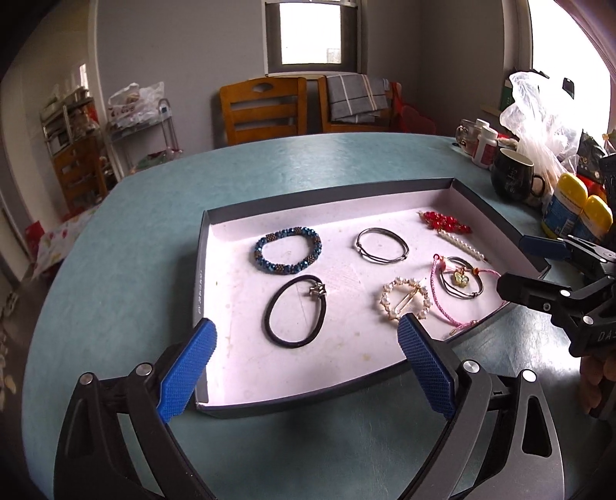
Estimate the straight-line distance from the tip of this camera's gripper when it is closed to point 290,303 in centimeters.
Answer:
4.6

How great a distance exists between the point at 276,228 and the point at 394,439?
0.205 meters

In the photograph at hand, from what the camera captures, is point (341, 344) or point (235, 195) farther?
point (235, 195)

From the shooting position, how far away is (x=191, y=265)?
21.0cm

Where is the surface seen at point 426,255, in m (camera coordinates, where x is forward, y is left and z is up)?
(0.207, -0.113, -0.001)

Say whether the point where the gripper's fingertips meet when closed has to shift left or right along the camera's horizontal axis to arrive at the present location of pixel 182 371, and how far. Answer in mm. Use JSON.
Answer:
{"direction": "left", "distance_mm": 48}

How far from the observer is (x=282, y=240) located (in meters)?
0.228

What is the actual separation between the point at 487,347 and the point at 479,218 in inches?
6.26

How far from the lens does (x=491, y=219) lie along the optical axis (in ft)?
0.679

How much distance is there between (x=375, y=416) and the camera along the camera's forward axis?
11.4 centimetres

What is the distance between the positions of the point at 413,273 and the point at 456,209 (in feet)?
0.462

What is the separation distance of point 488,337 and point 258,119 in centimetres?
119.8

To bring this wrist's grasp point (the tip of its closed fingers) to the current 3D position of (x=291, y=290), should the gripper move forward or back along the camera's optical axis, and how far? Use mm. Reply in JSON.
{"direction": "forward", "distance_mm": 53}

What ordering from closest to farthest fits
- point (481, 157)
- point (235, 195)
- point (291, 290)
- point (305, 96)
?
point (291, 290) → point (235, 195) → point (481, 157) → point (305, 96)

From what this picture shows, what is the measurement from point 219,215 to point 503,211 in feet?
1.301

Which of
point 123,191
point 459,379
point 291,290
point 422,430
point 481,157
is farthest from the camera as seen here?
point 481,157

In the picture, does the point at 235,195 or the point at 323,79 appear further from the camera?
the point at 323,79

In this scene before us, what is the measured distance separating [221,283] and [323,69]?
1361mm

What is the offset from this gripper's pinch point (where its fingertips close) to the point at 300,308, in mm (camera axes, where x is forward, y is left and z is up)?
(41, 5, -5)

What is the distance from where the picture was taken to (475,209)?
228 mm

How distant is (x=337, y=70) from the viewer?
1041 mm

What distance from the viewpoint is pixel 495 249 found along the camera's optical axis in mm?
206

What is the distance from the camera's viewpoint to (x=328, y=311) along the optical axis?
168 millimetres

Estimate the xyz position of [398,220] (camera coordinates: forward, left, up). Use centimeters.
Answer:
(24.9, -10.0, 3.8)

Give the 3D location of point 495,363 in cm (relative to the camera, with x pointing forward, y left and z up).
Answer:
(12.4, -14.3, -8.3)

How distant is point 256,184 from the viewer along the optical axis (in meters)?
0.324

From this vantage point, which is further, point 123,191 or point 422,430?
point 123,191
